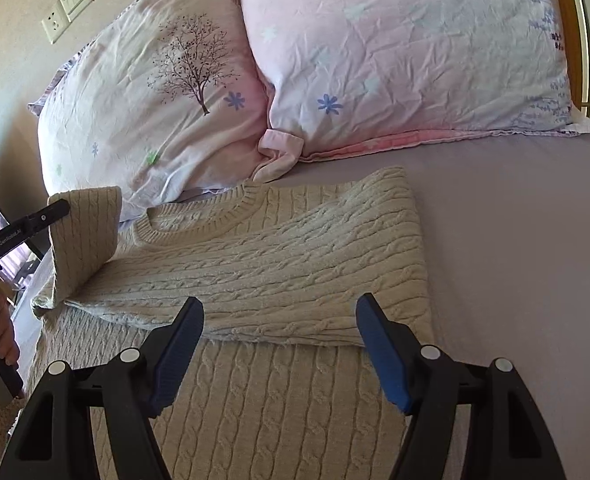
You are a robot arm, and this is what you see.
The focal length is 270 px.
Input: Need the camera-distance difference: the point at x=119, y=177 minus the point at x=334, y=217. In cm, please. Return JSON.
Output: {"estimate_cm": 11.4}
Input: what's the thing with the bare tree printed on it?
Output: It's a pillow in a pale floral pillowcase.
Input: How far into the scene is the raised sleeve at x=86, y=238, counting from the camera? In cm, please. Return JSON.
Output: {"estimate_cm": 24.8}
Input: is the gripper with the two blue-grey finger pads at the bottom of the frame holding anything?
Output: No, its jaws are open with nothing gripped between them.
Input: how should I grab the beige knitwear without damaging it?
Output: Pinch a folded edge gently through the full thickness and lift slowly so the knit doesn't snag or stretch.
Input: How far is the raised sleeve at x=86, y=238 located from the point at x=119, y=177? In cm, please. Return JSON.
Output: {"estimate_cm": 12.1}
